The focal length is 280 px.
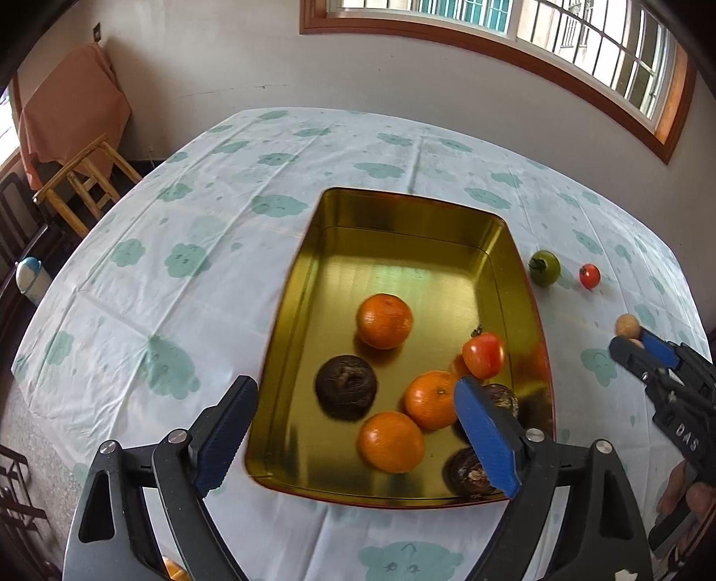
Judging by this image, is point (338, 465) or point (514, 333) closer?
point (338, 465)

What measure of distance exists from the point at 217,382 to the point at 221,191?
256mm

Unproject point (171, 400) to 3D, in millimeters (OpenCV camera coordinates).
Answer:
(-139, 73, 164)

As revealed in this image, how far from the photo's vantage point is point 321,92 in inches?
33.72

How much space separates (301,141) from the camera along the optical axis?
40.1cm

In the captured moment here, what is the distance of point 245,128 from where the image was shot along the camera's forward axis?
0.449m

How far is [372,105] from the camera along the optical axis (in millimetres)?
850

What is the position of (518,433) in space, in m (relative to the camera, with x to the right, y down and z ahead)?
(0.052, 0.042, 0.070)

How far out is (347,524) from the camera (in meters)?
0.131

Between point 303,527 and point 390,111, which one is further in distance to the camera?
point 390,111

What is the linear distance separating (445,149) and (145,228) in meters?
0.487

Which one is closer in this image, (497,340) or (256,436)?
(256,436)

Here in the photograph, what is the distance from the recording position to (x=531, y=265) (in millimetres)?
243

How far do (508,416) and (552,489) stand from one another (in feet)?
0.119

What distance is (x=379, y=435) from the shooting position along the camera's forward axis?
13.9 cm

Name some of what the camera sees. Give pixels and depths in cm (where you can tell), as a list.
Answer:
- green tomato (544,267): 23.0 cm
- wooden stool (83,191)
- small red tomato (589,276): 24.2 cm
- gold tin tray (380,250): 25.7 cm

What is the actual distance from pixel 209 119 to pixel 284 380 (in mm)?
1540

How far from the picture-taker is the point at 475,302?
23.1 cm
